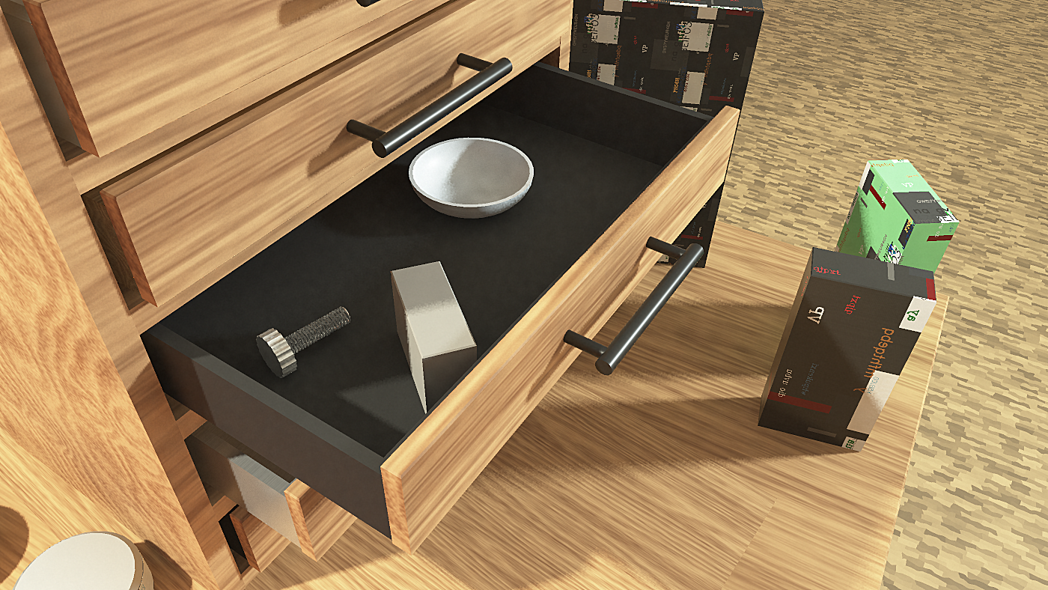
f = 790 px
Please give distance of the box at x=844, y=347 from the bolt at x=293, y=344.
413 mm

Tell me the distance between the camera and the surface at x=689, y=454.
678 mm

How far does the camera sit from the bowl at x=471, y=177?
631 mm

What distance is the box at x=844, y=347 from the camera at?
618 mm

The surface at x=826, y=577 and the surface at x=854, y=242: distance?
301 mm

